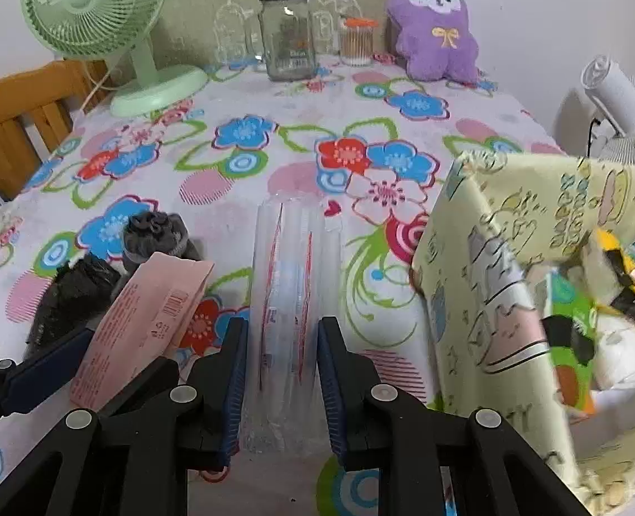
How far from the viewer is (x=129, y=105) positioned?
1.392 ft

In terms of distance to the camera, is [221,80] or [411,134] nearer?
[411,134]

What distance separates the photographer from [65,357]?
0.11 meters

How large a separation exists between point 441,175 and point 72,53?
0.48 m

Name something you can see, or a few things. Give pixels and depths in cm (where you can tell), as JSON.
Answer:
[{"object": "clear plastic pack", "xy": [287, 283]}, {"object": "yellow fabric bin", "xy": [496, 306], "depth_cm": 10.7}]

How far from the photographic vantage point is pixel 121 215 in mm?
277

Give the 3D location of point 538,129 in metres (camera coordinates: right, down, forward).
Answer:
(0.293, -0.160, 0.359)

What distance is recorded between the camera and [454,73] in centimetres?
43.0

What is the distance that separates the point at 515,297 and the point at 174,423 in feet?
0.34

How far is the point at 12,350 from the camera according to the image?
183 millimetres

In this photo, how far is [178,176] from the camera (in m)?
0.31

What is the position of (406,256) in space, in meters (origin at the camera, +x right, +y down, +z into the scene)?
(0.062, -0.001, 0.235)

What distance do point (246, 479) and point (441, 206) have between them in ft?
0.55

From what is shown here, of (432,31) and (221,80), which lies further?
(221,80)

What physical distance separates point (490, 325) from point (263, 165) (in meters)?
0.26

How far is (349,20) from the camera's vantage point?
0.43 meters

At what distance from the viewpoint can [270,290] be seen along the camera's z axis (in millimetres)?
119

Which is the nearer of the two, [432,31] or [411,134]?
[411,134]
